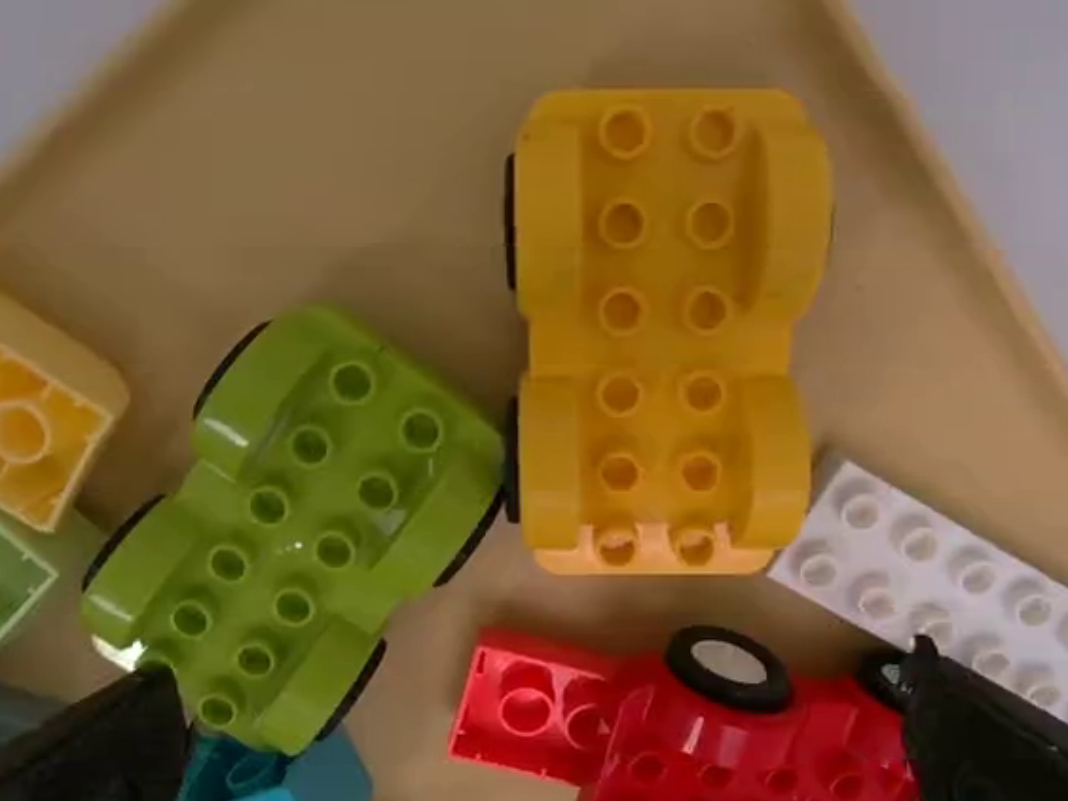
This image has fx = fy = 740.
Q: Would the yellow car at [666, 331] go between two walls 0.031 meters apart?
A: no
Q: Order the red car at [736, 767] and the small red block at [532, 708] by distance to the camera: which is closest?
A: The closer one is the red car.
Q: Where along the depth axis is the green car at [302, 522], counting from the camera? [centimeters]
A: The depth is 15.3 centimeters.
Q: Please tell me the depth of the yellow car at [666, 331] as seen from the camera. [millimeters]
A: Somewhere near 142 millimeters.
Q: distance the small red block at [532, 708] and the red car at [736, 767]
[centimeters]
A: It's about 5.1 centimeters.
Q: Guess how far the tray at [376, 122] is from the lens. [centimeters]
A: The tray at [376, 122] sits about 15.4 centimeters away.
